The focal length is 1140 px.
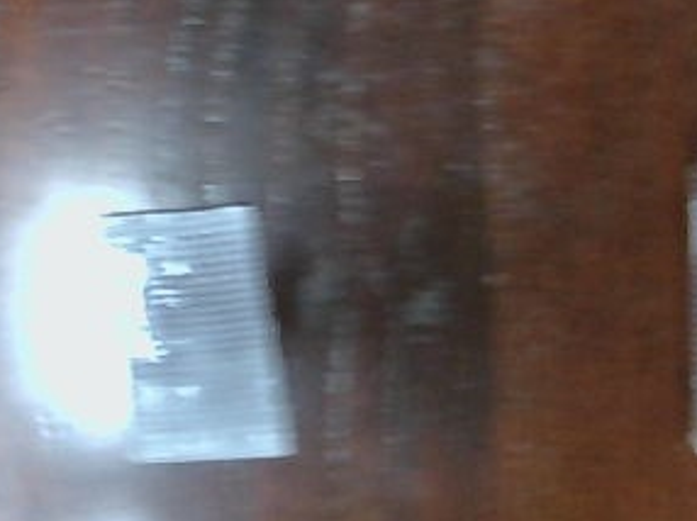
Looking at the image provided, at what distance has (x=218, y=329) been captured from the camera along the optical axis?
223 mm

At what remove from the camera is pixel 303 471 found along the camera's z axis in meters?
0.23

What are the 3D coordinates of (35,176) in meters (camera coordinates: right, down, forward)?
(-0.061, -0.017, 0.220)

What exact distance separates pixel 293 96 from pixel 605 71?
0.06m

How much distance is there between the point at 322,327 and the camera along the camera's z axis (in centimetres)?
22.6

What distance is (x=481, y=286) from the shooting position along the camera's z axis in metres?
0.23

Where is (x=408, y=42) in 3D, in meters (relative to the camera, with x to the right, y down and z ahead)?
(0.011, -0.041, 0.217)

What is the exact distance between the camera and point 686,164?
22.1cm

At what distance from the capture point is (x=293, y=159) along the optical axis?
0.22 m

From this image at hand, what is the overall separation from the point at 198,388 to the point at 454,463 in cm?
5.4

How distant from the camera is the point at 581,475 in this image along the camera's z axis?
0.759ft

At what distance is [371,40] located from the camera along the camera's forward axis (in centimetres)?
21.7

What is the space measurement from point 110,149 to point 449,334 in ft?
0.25

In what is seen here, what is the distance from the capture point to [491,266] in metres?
0.22

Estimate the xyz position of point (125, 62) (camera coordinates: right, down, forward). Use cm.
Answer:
(-4.3, -3.8, 21.7)

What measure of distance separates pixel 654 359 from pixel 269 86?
92mm

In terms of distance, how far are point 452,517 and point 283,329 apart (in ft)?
0.17

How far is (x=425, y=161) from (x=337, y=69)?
0.02 metres
